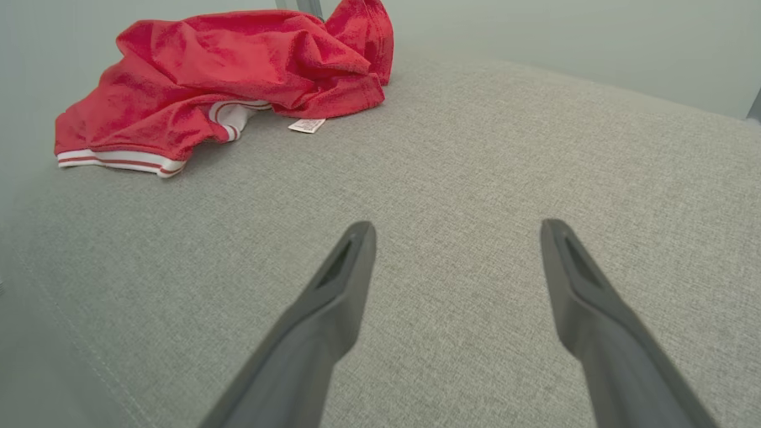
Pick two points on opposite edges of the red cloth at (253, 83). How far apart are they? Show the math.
True size: about 32.4 cm
Edge pixels: (65, 112), (391, 62)
Apparent size = sqrt((391 - 65)^2 + (112 - 62)^2) = 330 px
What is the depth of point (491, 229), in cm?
27.8
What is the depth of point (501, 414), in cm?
19.7
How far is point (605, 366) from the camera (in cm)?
7.2
